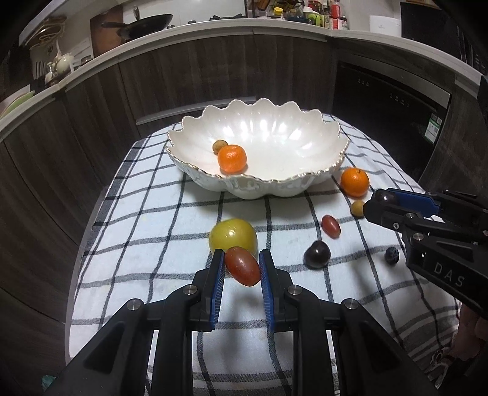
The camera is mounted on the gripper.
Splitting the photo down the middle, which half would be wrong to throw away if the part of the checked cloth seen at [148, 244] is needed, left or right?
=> left
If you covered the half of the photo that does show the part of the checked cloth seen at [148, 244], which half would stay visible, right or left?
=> right
